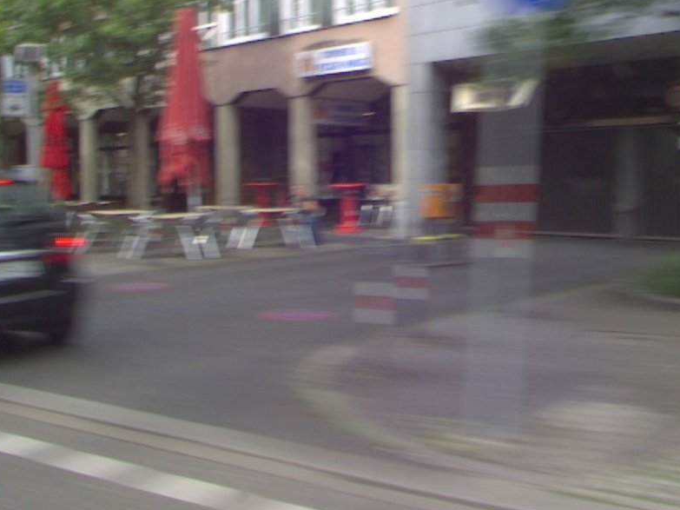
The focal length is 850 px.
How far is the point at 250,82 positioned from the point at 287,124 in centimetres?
301

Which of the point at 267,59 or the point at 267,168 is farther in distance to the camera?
the point at 267,168

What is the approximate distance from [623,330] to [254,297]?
15.0 ft

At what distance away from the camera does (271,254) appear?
15.9 metres

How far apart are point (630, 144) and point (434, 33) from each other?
477cm

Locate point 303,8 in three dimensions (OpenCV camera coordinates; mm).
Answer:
(-920, -6030, 21334)

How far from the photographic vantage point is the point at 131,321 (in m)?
9.17

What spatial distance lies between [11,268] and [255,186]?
50.3ft

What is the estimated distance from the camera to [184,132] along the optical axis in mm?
16394

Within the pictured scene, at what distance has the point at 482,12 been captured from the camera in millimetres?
16873

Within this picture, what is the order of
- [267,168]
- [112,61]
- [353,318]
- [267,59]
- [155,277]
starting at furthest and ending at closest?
[267,168] > [267,59] > [112,61] > [155,277] > [353,318]

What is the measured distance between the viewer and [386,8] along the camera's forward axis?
772 inches

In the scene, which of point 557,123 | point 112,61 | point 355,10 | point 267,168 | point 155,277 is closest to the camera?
point 155,277

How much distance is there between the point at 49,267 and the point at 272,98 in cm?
1696

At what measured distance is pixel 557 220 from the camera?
22.1m

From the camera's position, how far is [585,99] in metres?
22.8

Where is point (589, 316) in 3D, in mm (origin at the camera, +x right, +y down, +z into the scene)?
(2637, 624, 8979)

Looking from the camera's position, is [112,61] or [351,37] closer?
[112,61]

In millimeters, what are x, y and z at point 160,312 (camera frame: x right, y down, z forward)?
(-1991, 605, 9657)

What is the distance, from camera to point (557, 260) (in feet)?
48.2

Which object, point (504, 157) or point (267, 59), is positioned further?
point (267, 59)

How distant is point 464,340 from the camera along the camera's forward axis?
311 inches

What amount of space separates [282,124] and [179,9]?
869cm
